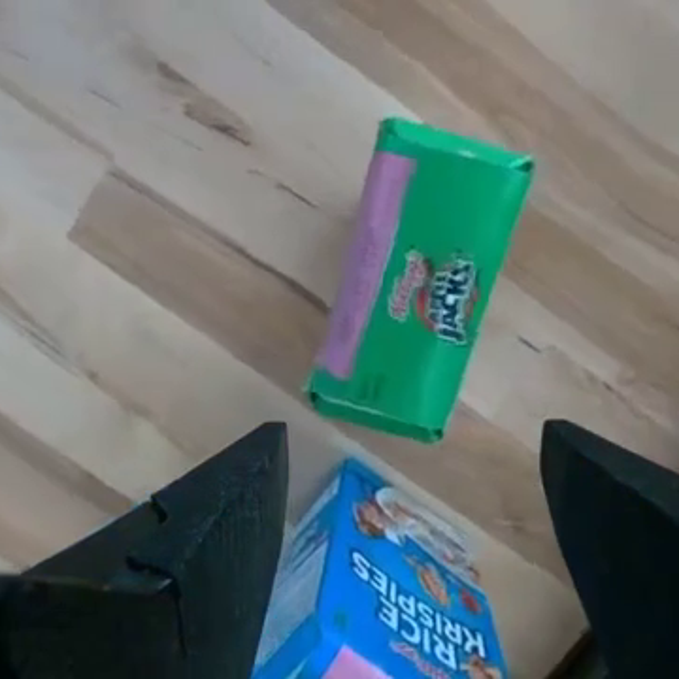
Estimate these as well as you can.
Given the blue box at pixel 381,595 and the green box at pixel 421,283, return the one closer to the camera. green box
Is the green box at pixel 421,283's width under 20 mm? No
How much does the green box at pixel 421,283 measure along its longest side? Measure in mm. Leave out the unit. 73
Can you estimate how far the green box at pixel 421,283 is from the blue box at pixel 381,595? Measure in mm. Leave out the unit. 111
